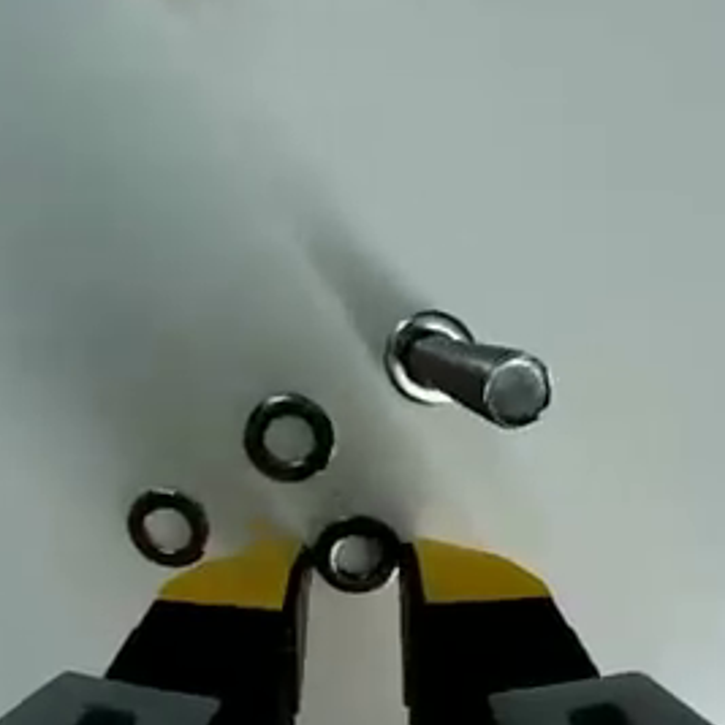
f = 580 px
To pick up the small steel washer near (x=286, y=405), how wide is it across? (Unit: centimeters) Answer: About 1.9 cm across.
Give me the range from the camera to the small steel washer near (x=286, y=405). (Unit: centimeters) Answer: Maybe 12.1 cm.
